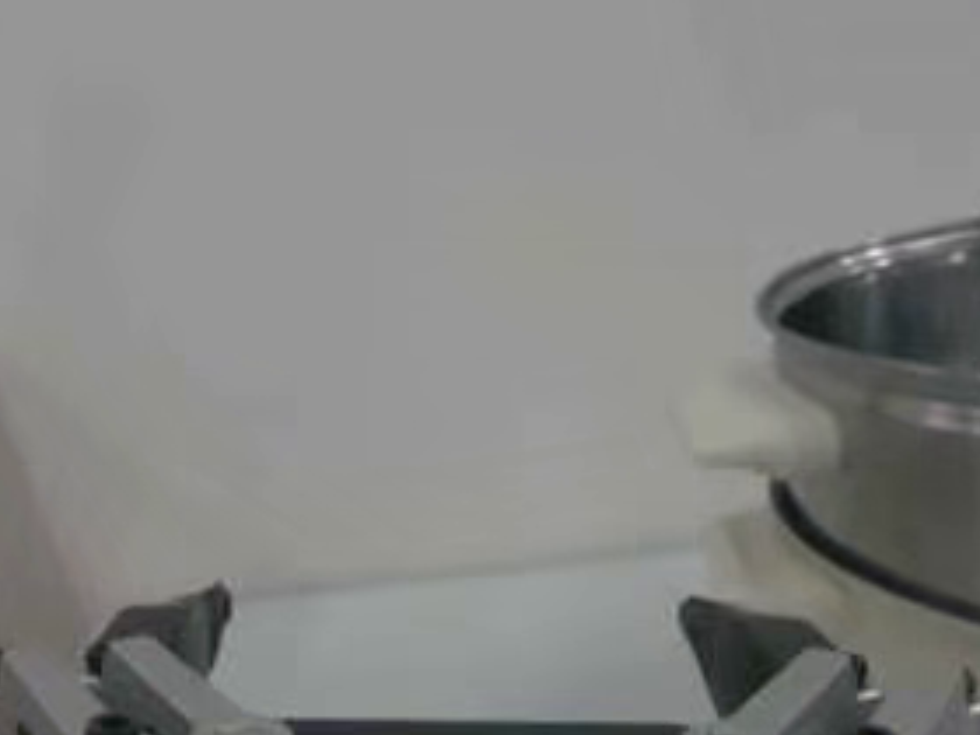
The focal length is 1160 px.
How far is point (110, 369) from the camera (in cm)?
76.4
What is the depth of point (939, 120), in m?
0.670
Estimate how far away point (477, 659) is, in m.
0.652
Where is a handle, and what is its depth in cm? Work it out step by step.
Location: (747, 421)
Opposite edges: (677, 420), (831, 420)
Size in the image = 831 - 677 = 154 px
Real size ~ 5.2 cm
Depth = focal length * real size / size in the image = 1160 * 5.2 / 154 = 39.2 cm
